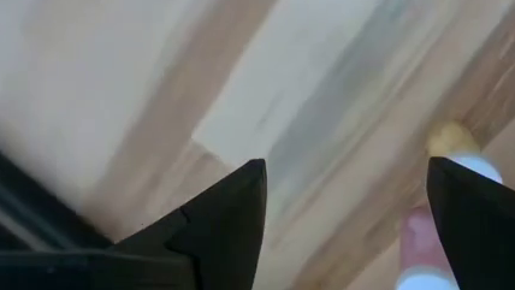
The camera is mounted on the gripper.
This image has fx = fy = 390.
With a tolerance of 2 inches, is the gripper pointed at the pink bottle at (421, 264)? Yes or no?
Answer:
No.
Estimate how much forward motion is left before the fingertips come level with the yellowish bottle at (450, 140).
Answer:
7.8 centimetres.
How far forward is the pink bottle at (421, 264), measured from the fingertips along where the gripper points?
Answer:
3.6 centimetres.
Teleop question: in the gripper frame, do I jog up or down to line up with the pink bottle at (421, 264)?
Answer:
Down.
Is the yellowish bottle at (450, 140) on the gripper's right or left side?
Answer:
Right.
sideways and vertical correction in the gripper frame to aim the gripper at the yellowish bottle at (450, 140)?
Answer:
5.8 centimetres to the right, 2.4 centimetres down.
